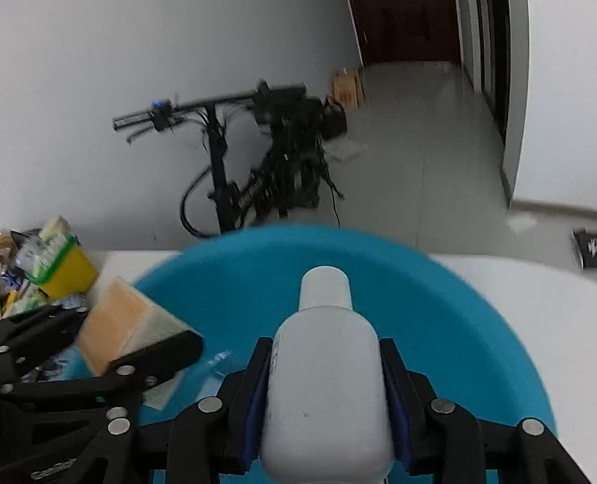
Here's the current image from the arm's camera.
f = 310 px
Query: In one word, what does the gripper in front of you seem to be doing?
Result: Holding
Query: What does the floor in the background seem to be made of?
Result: It looks like it's made of glossy tiles.
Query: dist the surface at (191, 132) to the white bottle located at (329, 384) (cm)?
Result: 123.5
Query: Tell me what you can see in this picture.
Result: A black gripper holds a white bottle over a round blue surface, with a black bike-like frame with handlebars by a pale wall and a hallway leading to a dark door behind.
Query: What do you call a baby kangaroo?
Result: A baby kangaroo is called a joey.
